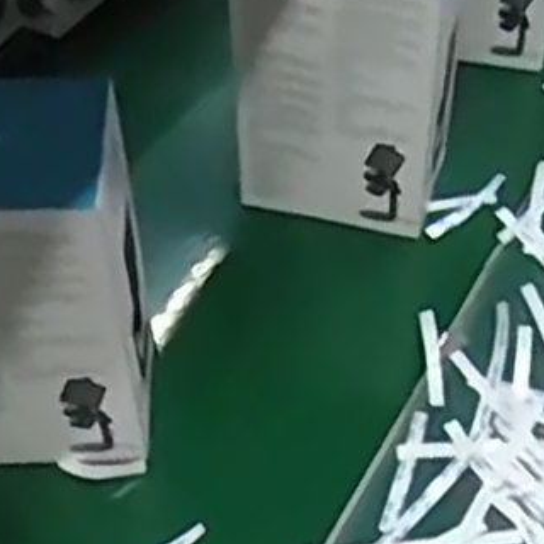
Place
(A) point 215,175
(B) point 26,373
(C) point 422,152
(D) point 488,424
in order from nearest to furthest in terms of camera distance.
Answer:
(B) point 26,373 < (D) point 488,424 < (C) point 422,152 < (A) point 215,175

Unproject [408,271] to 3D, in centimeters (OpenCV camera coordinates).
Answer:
(10.8, -0.1, 87.0)

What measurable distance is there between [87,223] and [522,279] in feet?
1.234

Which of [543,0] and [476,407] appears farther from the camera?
[543,0]

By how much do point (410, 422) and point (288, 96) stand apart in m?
0.259

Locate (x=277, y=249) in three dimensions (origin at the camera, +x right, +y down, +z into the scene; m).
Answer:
(0.005, -0.018, 0.900)

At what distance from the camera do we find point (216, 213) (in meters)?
0.902

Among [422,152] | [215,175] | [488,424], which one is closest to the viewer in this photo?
[488,424]

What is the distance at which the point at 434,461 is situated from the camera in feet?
2.356

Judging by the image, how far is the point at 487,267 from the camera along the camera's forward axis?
0.837 meters

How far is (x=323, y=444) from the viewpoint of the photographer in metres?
0.821

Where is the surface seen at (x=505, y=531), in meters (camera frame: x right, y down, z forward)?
(0.147, 0.163, 0.685)

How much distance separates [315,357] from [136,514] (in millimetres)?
192

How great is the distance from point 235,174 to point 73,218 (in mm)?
335

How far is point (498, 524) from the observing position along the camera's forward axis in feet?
2.259

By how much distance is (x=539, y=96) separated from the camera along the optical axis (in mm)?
979

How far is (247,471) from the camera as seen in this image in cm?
80.4

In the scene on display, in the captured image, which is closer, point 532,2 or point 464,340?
point 464,340

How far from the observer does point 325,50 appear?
785 mm

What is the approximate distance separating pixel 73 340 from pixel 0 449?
0.393 ft

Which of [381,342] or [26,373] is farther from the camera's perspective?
[381,342]

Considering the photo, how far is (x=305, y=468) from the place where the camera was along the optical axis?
810 millimetres

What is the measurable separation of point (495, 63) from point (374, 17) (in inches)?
11.86
